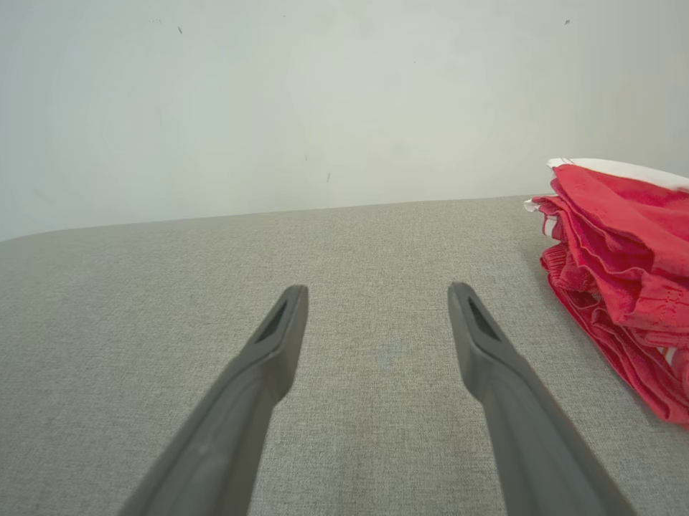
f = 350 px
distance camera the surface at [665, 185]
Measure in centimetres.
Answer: 22.4 cm
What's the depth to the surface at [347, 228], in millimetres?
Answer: 404 mm
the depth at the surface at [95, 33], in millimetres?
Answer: 608 mm
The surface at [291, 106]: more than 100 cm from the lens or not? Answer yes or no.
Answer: no
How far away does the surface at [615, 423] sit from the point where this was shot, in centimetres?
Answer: 16.1 cm
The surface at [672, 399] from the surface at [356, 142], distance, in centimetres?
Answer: 55.3 cm
